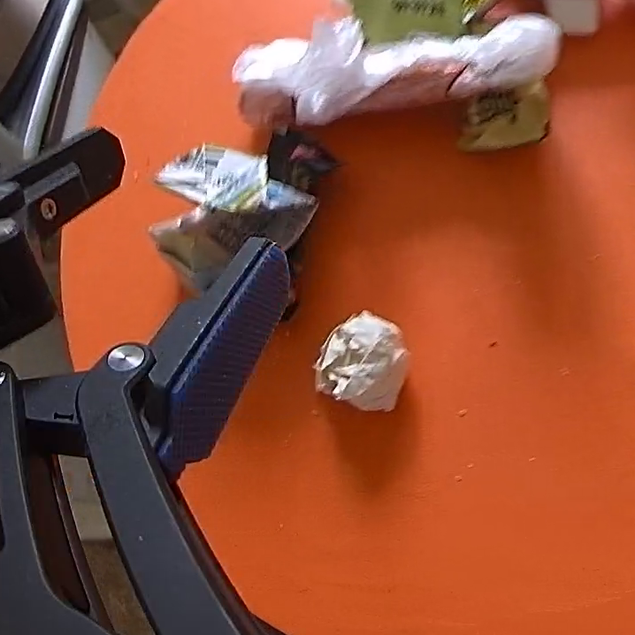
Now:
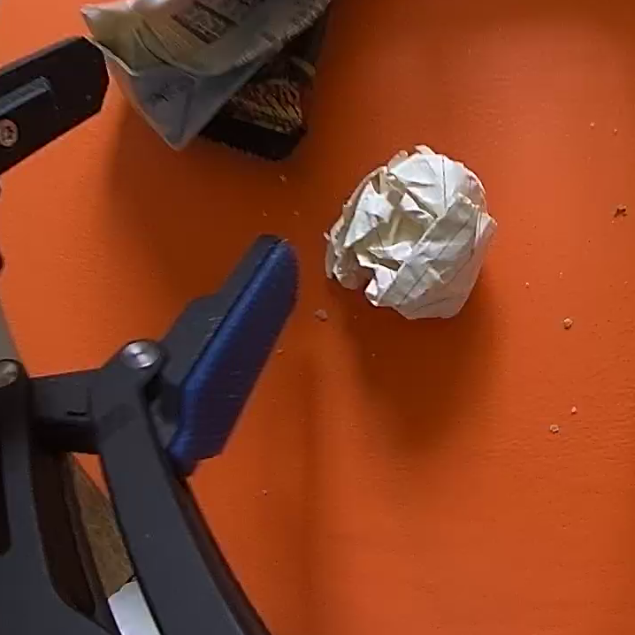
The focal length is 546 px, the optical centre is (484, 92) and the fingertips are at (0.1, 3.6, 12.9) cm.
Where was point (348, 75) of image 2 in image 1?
[321, 274]
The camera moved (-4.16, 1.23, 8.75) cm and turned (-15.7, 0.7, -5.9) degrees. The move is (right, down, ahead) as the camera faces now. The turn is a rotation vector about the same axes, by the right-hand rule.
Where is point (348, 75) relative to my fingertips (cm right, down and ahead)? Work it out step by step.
Same point in image 1: (321, 274)
Lens distortion: too large to triangulate
Estimated depth ≈ 15.0 cm
Right of the camera = (x - centre x) · depth / focal length = (348 - 484) · 15.0 / 546 = -3.7 cm
Down from the camera = (y - centre y) · depth / focal length = (75 - 92) · 15.0 / 546 = -0.5 cm
From the fingertips = (right, down, depth) - fingertips = (-3.7, -0.5, 15.0) - (0.1, 3.6, 12.9) = (-3.8, -4.1, 2.1) cm
Between the fingers? no
